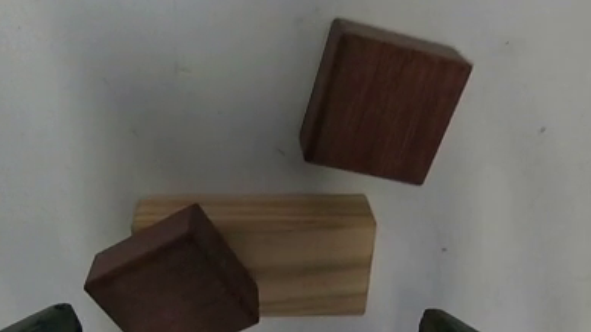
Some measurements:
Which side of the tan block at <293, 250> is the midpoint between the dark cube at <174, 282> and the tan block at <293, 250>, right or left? left
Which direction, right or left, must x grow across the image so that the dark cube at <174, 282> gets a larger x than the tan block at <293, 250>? left
